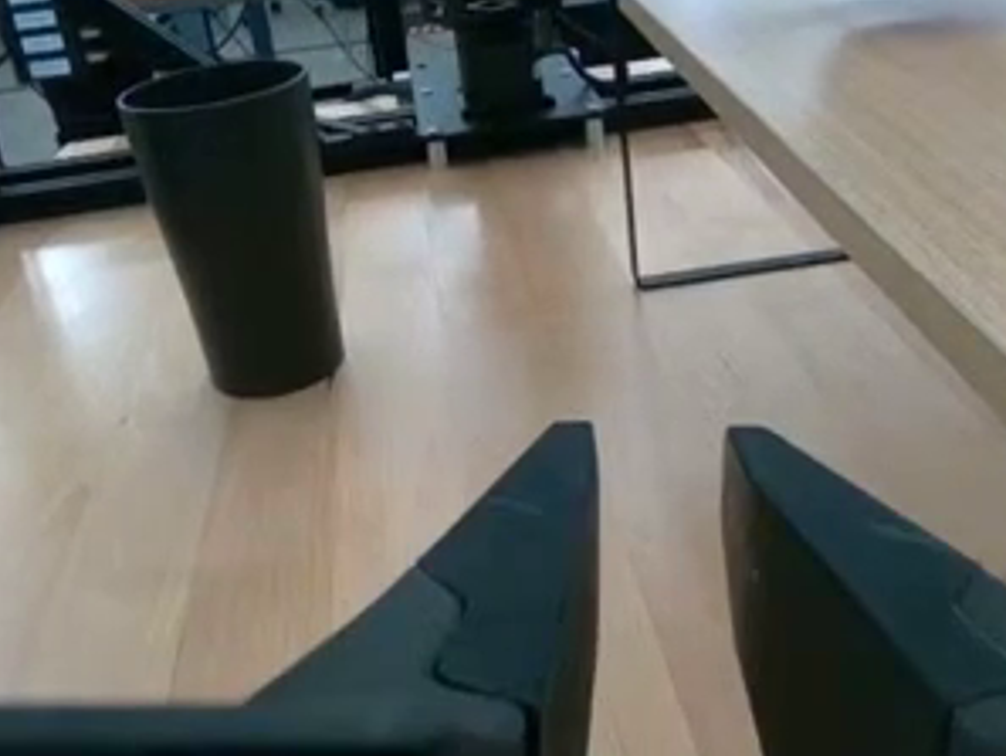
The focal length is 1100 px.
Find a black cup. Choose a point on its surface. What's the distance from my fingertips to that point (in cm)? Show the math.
Where the fingertips would meet: pixel (675, 477), depth ≈ 10.9 cm
Black cup: pixel (218, 120), depth ≈ 43.2 cm
Forward = object depth - fingertip depth = 43.2 - 10.9 = 32.3 cm
Right of the fingertips ≈ -14.8 cm
Down from the fingertips ≈ -8.5 cm
Distance = √(forward² + right² + down²) = √(32.3² + (-14.8)² + (-8.5)²) = 36.5 cm
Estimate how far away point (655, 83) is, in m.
0.771
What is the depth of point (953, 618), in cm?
6.7
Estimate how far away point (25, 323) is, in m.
0.565
